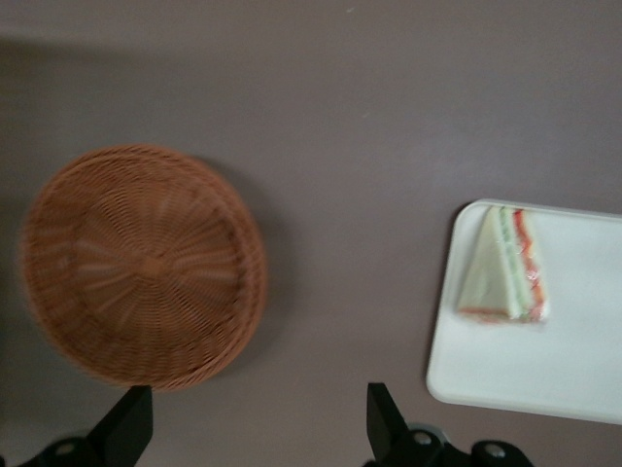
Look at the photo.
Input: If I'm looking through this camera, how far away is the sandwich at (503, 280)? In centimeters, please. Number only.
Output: 40.4
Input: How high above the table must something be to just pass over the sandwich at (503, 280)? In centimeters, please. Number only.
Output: 9.8
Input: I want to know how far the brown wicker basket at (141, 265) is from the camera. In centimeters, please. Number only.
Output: 47.1
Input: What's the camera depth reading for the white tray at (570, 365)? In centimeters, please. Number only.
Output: 48.6
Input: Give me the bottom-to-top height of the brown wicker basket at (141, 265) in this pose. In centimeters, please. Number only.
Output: 5.9
